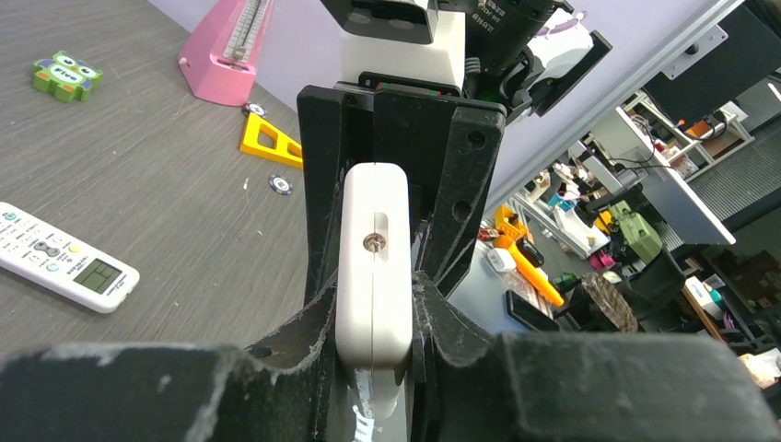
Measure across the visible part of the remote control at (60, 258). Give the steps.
Actual span ≈ 4.9 cm
Endpoints: (46, 287), (71, 237)
Span in pixels = sqrt((71 - 46)^2 + (287 - 237)^2) = 56 px
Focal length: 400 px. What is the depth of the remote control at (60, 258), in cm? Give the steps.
Distance from the camera = focal length * actual span / span in pixels = 400 * 4.9 / 56 = 35.0 cm
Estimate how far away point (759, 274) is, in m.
3.24
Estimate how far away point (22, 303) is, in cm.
32.6
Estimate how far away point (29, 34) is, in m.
0.51
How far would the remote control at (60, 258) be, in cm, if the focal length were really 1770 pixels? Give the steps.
Distance from the camera = focal length * actual span / span in pixels = 1770 * 4.9 / 56 = 154.9 cm
